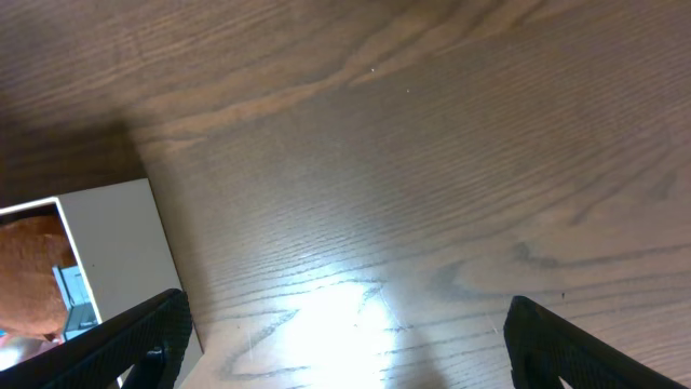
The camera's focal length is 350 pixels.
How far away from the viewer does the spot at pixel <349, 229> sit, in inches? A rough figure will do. 13
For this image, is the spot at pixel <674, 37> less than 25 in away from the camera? Yes
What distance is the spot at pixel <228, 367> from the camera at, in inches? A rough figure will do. 14
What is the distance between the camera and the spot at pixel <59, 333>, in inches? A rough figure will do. 11
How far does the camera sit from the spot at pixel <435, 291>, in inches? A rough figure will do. 13
